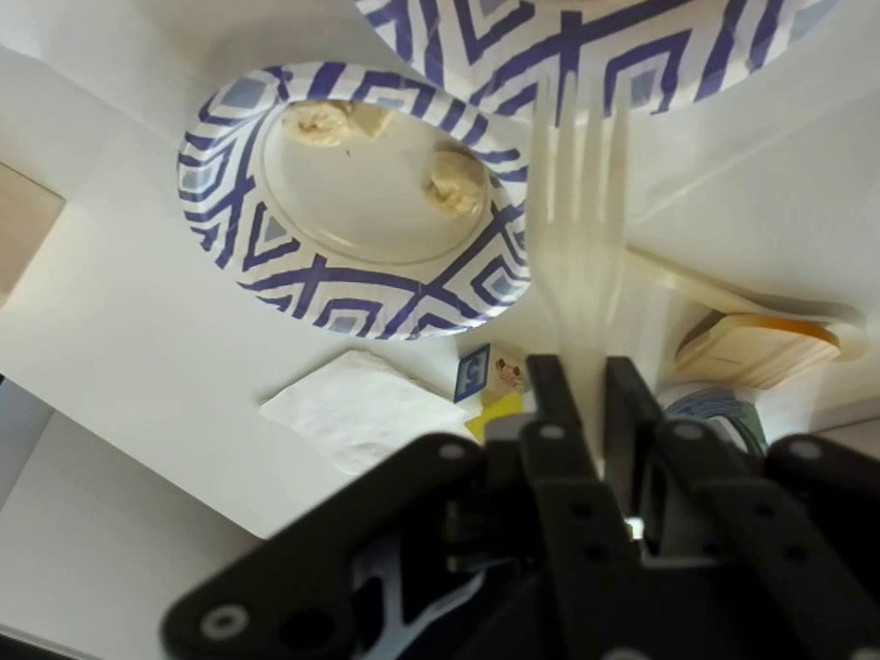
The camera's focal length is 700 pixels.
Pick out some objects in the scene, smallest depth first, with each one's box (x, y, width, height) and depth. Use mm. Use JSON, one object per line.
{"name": "banana slice", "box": [349, 103, 44, 37], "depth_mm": 259}
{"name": "banana slice", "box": [282, 100, 70, 47], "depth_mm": 268}
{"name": "banana slice", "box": [424, 151, 64, 68], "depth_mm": 284}
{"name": "patterned paper plate", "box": [178, 62, 351, 278], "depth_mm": 305}
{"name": "wooden spatula", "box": [625, 247, 244, 115], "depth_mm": 337}
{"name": "white napkin", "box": [260, 351, 210, 124], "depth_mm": 478}

